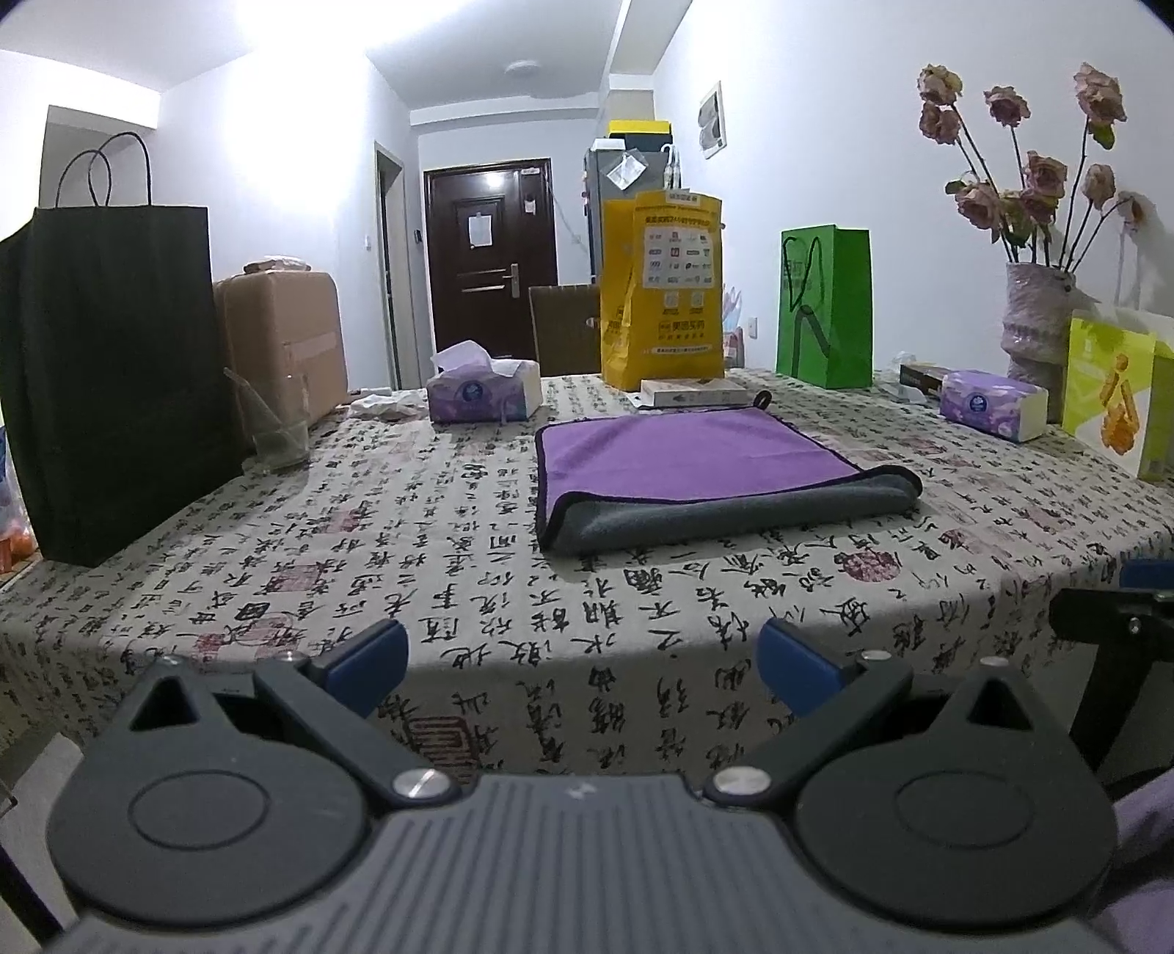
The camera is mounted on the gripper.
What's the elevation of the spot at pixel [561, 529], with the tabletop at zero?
Its height is 2.0 centimeters.

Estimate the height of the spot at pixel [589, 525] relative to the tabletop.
It's 1.7 centimeters up.

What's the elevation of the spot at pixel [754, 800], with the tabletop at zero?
It's 11.6 centimeters up.

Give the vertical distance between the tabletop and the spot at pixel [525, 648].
It's 0.0 centimeters up.

